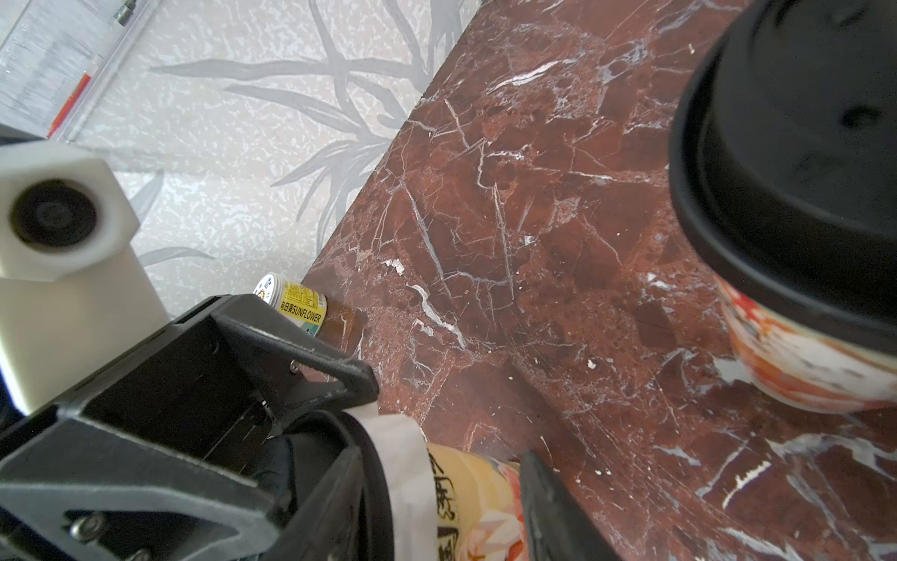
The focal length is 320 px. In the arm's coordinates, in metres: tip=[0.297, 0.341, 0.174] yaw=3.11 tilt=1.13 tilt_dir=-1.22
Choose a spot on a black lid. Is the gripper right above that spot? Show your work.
Black lid: at (783, 143)
Where the gripper would land: (596, 474)
Gap right in the picture ≈ 0.092 m
Gap up in the picture ≈ 0.044 m
Picture right, in the arm's axes = (cos(yaw), sin(yaw)) = (cos(3.11), sin(3.11)) = (-1.000, 0.032)
Picture up, in the arm's axes = (-sin(yaw), cos(yaw)) = (-0.032, -1.000)
Move = gap right × picture right + gap up × picture up = 0.092 × (-1.000, 0.032) + 0.044 × (-0.032, -1.000) = (-0.093, -0.041) m
Target = tip + move = (0.297, 0.341) + (-0.093, -0.041) = (0.204, 0.300) m
Distance to move = √((-0.093)² + (-0.041)²) = 0.102 m
Lined up (within 0.02 m)? 0.102 ≥ 0.02, so no
